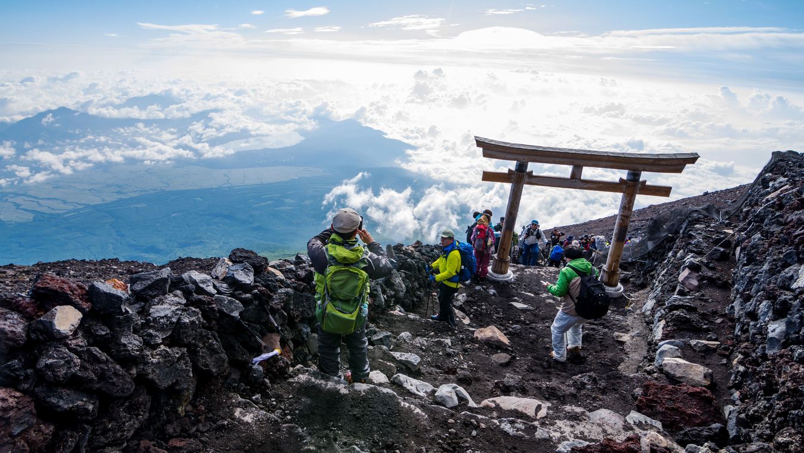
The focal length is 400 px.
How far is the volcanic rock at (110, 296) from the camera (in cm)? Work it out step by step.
Opposite edges: (88, 296), (128, 296)
Real span ≈ 33.5 cm
Span in pixels = 128 - 88 = 40 px
Distance from the camera = focal length × real span / span in pixels = 400 × 33.5 / 40 = 335.0 cm
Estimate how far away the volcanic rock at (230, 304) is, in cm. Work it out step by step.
Opposite edges: (213, 297), (242, 311)
Real span ≈ 36.4 cm
Span in pixels = √((242 - 213)² + (311 - 297)²) = 32 px
Distance from the camera = focal length × real span / span in pixels = 400 × 36.4 / 32 = 455.0 cm
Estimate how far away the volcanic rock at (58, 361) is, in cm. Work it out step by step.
Opposite edges: (45, 348), (75, 373)
Real span ≈ 28.7 cm
Span in pixels = √((75 - 45)² + (373 - 348)²) = 39 px
Distance from the camera = focal length × real span / span in pixels = 400 × 28.7 / 39 = 294.4 cm
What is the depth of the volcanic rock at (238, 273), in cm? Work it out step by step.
Opposite edges: (222, 278), (254, 278)
Real span ≈ 39.3 cm
Span in pixels = 254 - 222 = 32 px
Distance from the camera = focal length × real span / span in pixels = 400 × 39.3 / 32 = 491.2 cm
